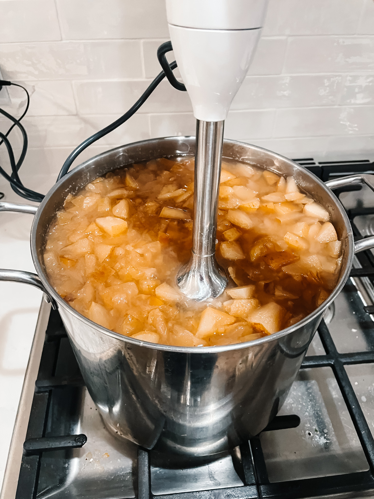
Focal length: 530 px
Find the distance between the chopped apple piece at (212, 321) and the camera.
The depth is 49.1 centimetres.
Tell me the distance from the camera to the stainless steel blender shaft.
48.6 centimetres, roughly.
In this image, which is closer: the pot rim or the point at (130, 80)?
It's the pot rim.
